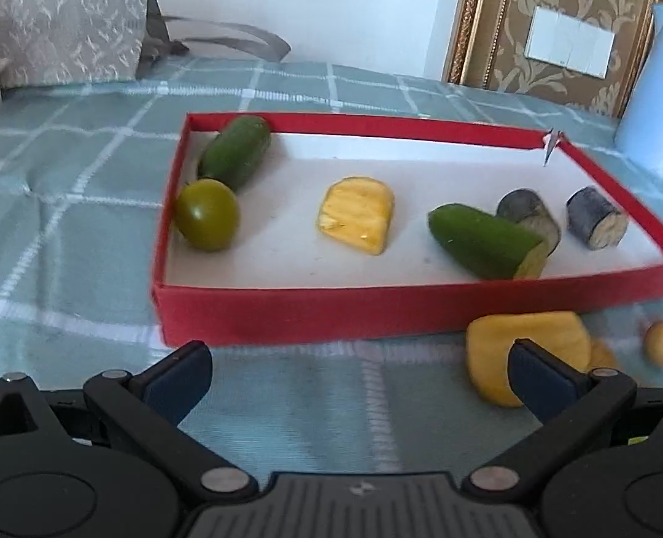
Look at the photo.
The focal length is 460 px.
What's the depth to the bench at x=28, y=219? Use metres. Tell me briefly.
The bench at x=28, y=219 is at a depth of 0.234 m.
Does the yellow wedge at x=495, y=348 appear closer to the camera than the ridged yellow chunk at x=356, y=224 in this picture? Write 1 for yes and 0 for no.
1
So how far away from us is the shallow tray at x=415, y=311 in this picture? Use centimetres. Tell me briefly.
Along the camera's viewing axis, the shallow tray at x=415, y=311 is 19.2 cm out.
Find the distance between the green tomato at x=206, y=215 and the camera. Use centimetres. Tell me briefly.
The camera sees the green tomato at x=206, y=215 at a depth of 21.6 cm.
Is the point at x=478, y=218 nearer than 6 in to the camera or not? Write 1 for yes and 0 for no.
0
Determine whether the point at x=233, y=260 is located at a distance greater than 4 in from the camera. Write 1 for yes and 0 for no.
1
